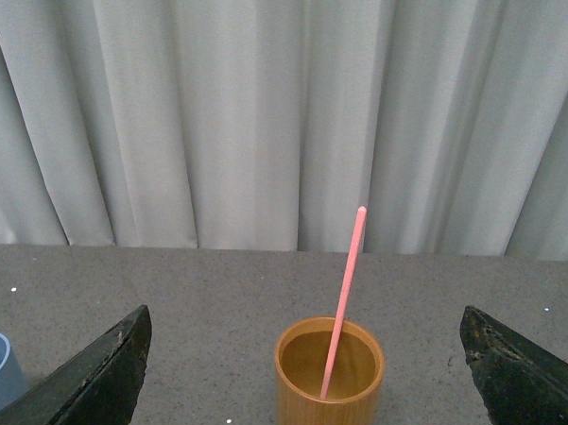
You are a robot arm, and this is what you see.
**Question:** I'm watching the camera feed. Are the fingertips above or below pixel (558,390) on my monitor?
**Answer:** above

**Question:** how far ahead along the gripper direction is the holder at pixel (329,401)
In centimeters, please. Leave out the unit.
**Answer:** 8.7

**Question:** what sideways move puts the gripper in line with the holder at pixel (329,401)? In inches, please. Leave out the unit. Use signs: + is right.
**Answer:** 1.3

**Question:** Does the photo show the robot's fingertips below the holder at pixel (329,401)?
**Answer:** no

